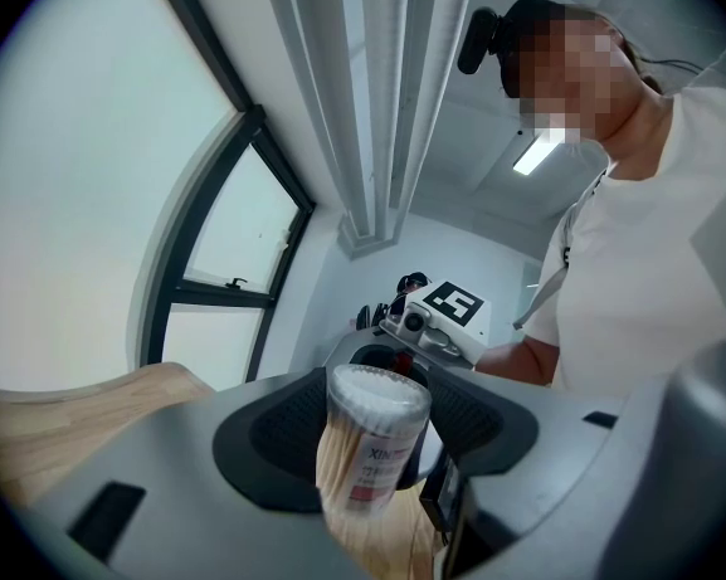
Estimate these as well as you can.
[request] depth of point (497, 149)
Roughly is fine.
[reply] Point (497, 149) sits 1.6 m from the camera.
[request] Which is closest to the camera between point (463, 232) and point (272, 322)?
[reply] Between point (463, 232) and point (272, 322), the one that comes first in depth is point (272, 322).
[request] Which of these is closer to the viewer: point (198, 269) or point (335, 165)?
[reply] Comparing point (198, 269) with point (335, 165), the nearer to the camera is point (198, 269).
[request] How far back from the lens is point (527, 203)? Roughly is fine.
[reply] Point (527, 203) is at a depth of 2.2 m.
